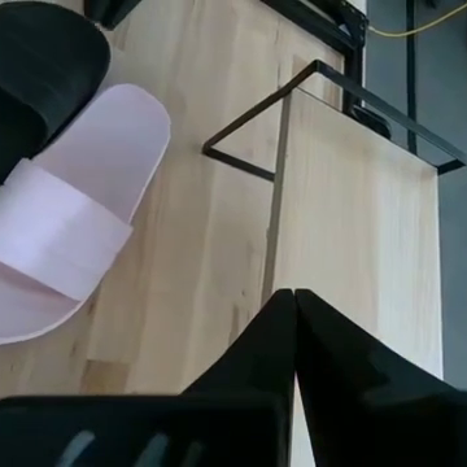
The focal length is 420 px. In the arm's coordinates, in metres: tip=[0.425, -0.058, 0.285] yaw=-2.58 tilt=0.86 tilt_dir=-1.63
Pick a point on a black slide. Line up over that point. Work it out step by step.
Black slide: pixel (4, 77)
Going straight down, the gripper lands at: (68, 346)
Gap right in the image ≈ -0.081 m
Gap up in the image ≈ 0.182 m
Image right, in the arm's axes = (cos(yaw), sin(yaw)) = (cos(-2.58), sin(-2.58)) = (-0.846, -0.533)
Image up, in the arm's axes = (-sin(yaw), cos(yaw)) = (0.533, -0.846)
Move = gap right · image right + gap up · image up = -0.081 · (-0.846, -0.533) + 0.182 · (0.533, -0.846) = (0.166, -0.111) m
New position = tip + move = (0.425, -0.058) + (0.166, -0.111) = (0.591, -0.169) m
Distance to move = √(0.166² + (-0.111)²) = 0.200 m
Lined up to begin with (within 0.02 m)? 0.200 ≥ 0.02, so no
